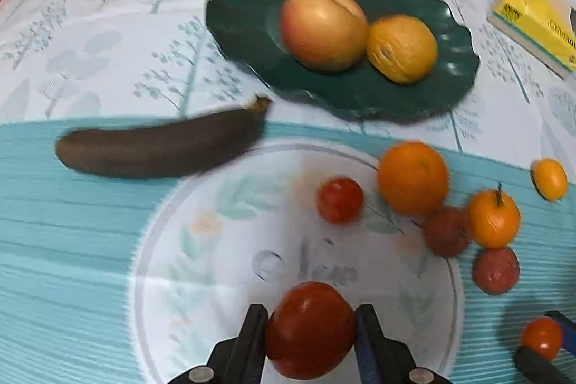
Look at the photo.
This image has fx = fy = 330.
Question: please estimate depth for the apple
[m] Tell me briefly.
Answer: The camera is 0.175 meters from the apple.

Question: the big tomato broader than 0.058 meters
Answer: no

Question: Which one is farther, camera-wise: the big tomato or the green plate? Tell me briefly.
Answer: the green plate

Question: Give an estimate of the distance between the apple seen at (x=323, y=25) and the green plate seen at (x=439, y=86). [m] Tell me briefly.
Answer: Straight line: 0.110 meters.

